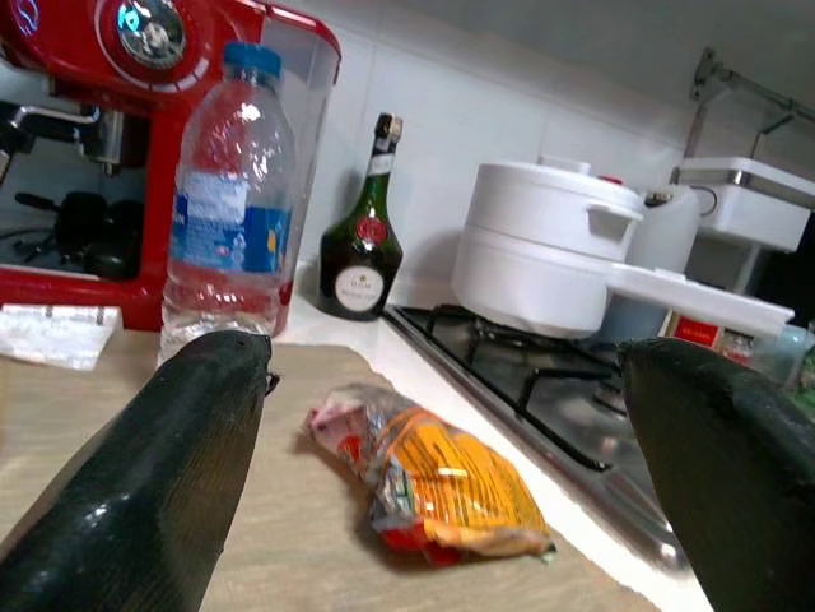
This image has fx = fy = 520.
(1) How long is the orange-and-red snack packet @ (433, 478) at its longest point? [cm] Reply in plain English.
Solution: Looks like 14.4 cm.
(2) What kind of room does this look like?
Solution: a kitchen
(3) Set the gripper width for the orange-and-red snack packet @ (433, 478): how wide is it? [cm] Reply in plain English.
Solution: Somewhere near 6.3 cm.
(4) How far does the camera sit from the orange-and-red snack packet @ (433, 478)? [cm] Reply in plain English.
Solution: The depth is 23.1 cm.
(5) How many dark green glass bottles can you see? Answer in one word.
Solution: One
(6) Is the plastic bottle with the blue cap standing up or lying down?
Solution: standing upright
